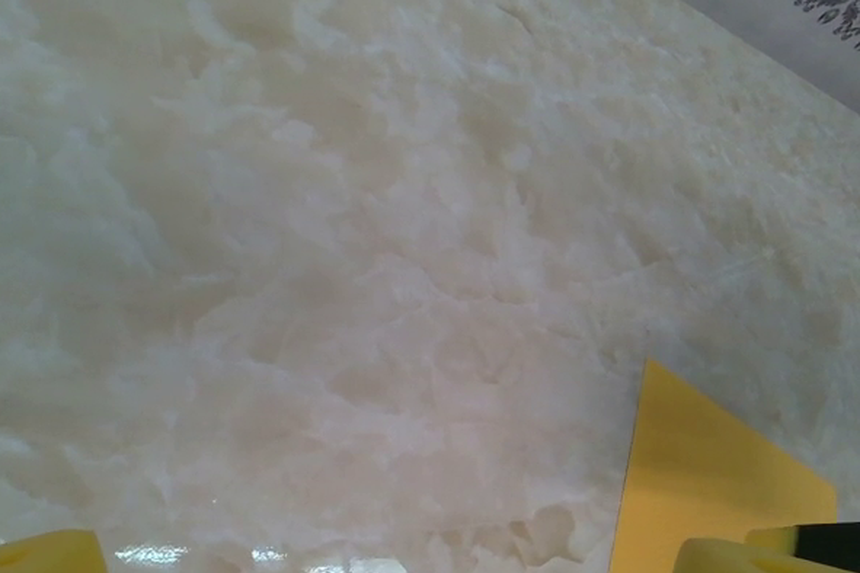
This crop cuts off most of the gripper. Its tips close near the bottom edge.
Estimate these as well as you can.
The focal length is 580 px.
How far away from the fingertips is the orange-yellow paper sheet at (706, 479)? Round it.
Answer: Approx. 0.30 m.
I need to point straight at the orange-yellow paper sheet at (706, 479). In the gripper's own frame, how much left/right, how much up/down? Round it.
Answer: Right by 0.18 m, down by 0.14 m.
